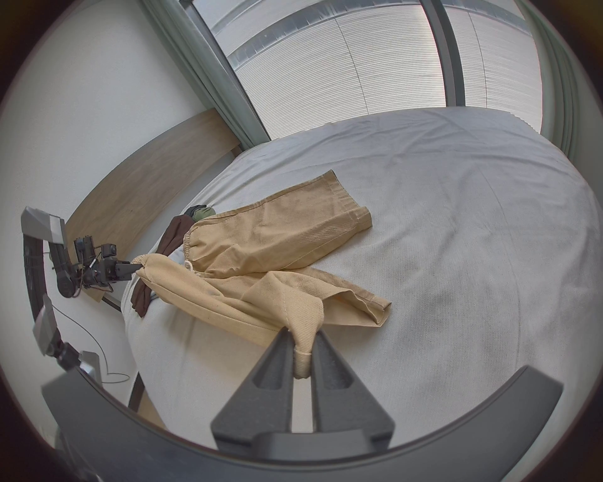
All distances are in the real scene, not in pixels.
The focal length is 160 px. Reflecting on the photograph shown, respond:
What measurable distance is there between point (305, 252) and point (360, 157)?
1.152 ft

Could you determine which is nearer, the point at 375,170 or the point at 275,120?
the point at 375,170

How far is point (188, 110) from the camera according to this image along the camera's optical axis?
875 mm

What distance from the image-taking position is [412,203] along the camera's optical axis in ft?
0.81

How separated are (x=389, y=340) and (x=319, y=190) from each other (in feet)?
1.09

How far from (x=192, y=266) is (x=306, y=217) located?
30.0cm

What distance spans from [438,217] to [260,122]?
4.692 ft

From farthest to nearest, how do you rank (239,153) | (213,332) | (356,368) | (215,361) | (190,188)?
(239,153) → (190,188) → (213,332) → (215,361) → (356,368)

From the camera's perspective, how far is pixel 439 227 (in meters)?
0.20

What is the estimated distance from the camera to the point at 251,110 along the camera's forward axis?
1.00 meters

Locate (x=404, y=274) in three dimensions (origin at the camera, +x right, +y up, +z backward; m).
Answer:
(0.132, -0.042, -0.183)

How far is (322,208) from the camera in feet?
1.09

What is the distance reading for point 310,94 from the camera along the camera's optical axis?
87.6cm

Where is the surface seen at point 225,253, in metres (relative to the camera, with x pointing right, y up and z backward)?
(-0.161, -0.027, -0.329)

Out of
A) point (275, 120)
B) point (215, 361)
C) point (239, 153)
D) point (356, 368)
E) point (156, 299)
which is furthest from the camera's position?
point (239, 153)

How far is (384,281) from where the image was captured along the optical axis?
0.625 feet

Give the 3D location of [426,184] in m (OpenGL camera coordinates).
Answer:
(0.249, 0.113, -0.261)

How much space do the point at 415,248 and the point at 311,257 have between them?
0.15 m

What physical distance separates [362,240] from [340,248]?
1.42 inches

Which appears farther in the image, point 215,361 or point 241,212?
point 241,212

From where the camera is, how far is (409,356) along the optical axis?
0.416 ft

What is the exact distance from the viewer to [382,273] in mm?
198
